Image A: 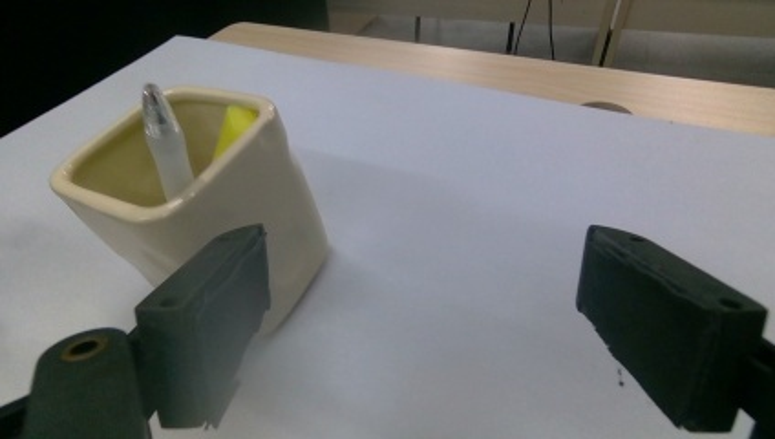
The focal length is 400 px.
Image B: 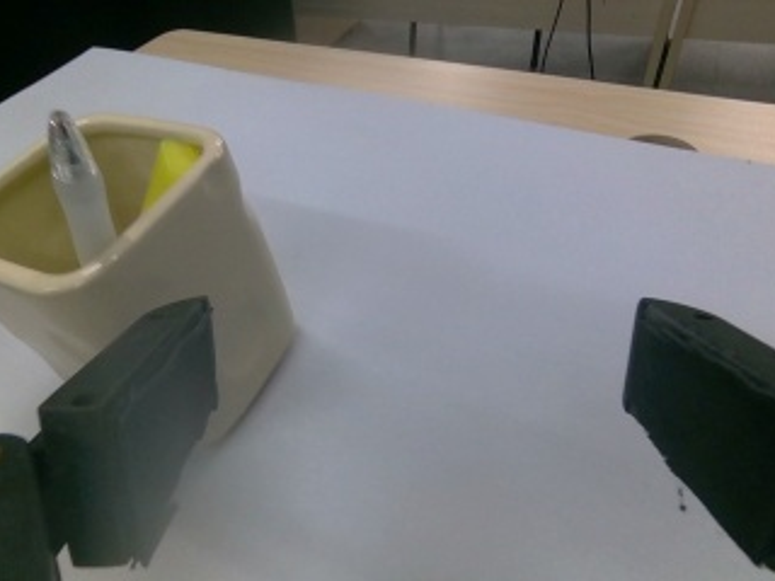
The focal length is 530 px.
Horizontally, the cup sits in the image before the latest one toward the left.
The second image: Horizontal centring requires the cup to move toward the right.
